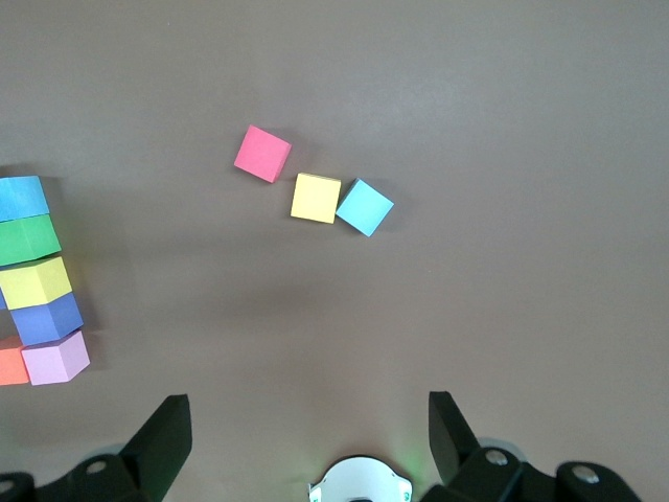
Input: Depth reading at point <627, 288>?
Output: 65.5cm
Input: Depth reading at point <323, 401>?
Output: 70.8cm
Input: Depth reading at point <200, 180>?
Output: 62.3cm
